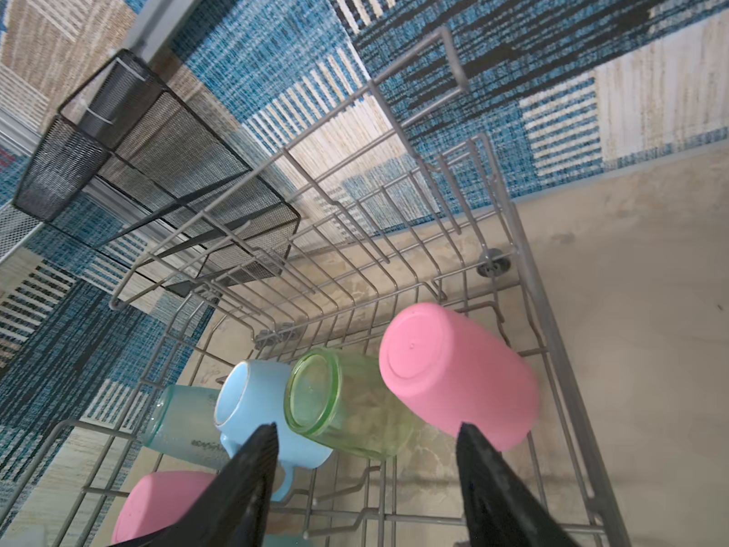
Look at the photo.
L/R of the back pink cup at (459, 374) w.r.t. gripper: right
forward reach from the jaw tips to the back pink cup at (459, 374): 0.07 m
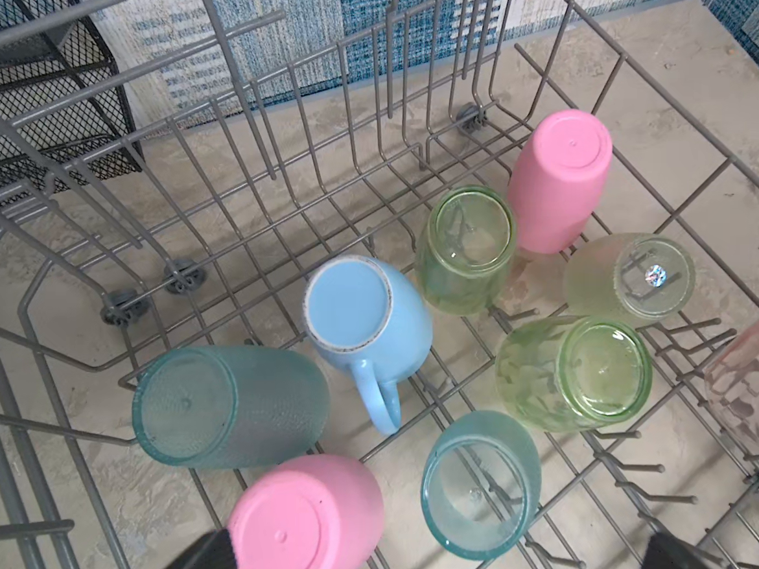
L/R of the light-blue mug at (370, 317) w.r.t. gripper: left
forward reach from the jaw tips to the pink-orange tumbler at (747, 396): 0.17 m
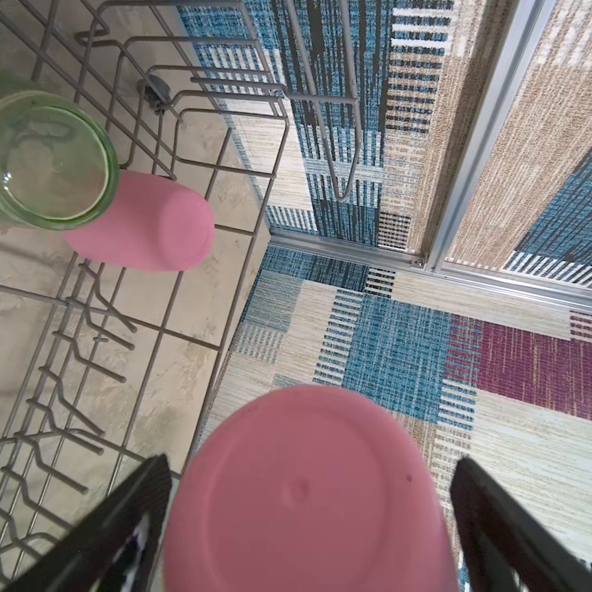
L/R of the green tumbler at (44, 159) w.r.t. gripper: left
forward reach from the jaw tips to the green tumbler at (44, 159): 0.11 m
